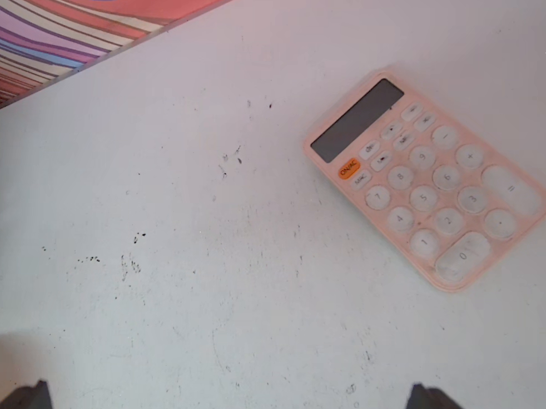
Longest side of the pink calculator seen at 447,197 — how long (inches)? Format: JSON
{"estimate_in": 5.9}

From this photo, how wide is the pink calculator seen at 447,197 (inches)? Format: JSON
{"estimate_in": 3.5}

